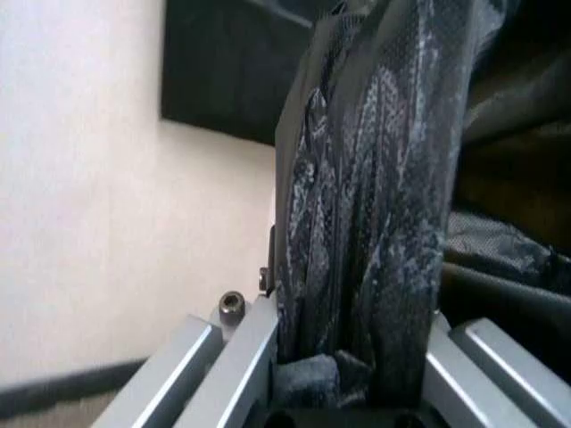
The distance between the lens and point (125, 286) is 0.437 m.
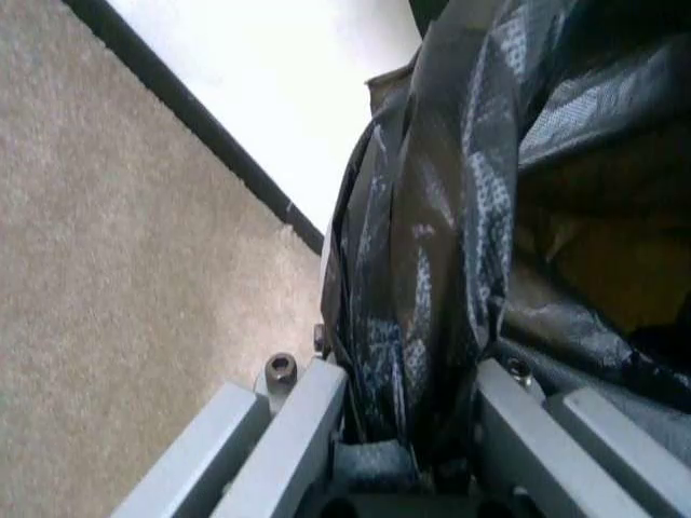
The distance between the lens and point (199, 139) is 0.598 m.
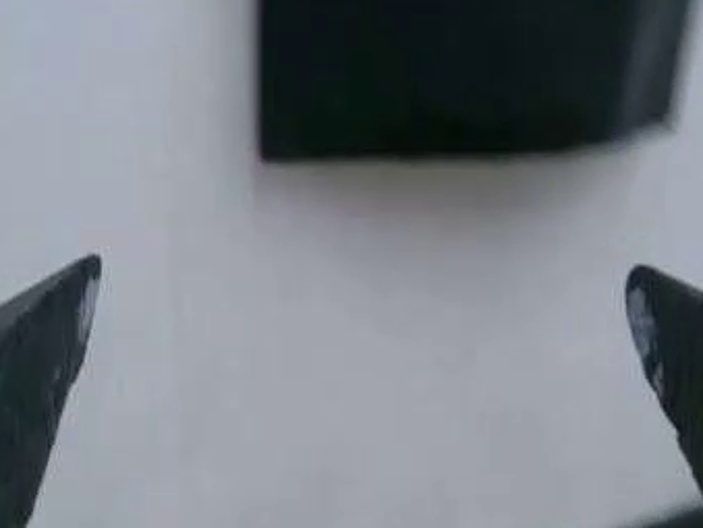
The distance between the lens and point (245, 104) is 0.396 m.
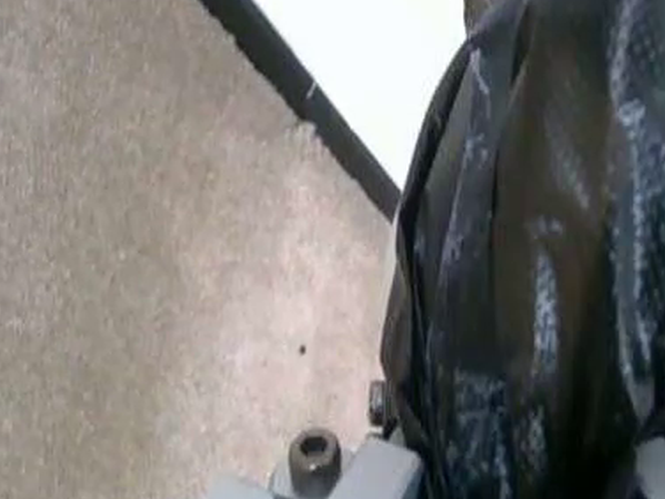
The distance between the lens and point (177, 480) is 0.598 m.
